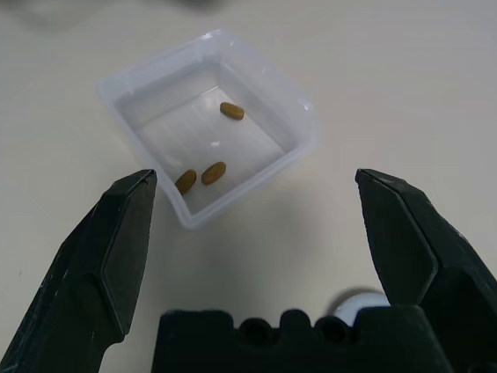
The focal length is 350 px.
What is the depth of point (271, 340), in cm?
6.1
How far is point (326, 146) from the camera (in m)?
0.211
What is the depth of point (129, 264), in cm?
8.9
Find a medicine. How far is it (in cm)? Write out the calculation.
Position in the image: (214, 173)
Opposite edges: (201, 181), (225, 165)
Apparent size = √((225 - 201)² + (181 - 165)²) = 29 px
Actual size ≈ 1.6 cm
Distance from the camera = focal length · actual size / apparent size = 350 · 1.6 / 29 = 19.3 cm
